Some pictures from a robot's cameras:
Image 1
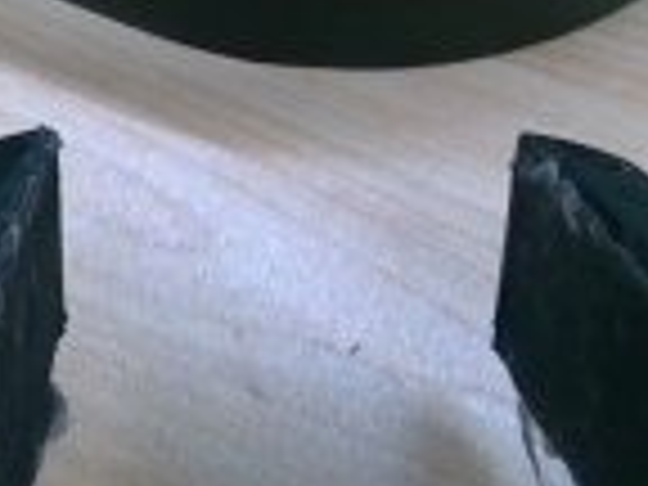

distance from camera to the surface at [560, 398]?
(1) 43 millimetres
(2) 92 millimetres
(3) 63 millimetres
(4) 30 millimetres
2

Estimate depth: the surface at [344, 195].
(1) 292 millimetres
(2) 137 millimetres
2

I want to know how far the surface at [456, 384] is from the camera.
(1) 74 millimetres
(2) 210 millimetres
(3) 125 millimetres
3

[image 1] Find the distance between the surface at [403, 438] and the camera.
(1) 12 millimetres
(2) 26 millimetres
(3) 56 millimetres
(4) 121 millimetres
4

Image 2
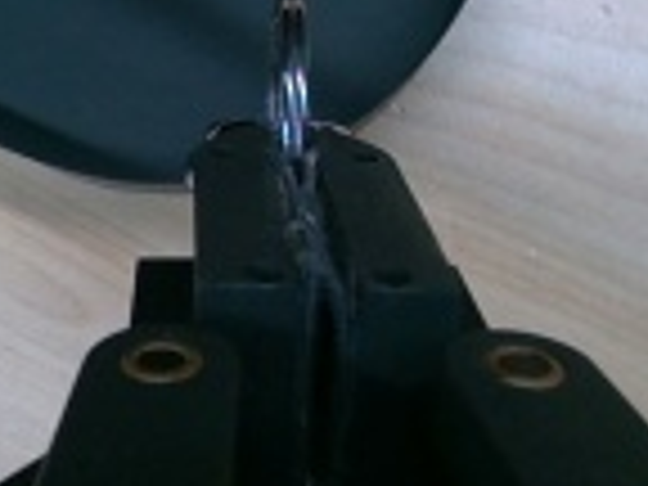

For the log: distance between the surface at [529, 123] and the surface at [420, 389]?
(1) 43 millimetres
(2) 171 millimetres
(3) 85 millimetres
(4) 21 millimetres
2

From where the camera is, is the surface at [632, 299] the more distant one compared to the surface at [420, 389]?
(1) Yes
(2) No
1

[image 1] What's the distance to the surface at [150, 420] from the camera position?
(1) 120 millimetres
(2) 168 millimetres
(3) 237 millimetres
1

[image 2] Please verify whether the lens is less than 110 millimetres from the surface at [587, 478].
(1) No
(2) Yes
2

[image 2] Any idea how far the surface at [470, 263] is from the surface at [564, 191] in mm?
29 millimetres.

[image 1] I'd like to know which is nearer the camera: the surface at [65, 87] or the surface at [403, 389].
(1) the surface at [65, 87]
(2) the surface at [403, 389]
2

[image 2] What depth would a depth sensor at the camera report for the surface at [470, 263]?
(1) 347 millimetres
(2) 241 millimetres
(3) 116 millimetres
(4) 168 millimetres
2

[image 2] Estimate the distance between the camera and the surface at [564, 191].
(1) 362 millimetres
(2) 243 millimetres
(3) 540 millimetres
2

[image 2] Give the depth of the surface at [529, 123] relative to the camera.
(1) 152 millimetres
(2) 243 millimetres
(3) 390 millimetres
2

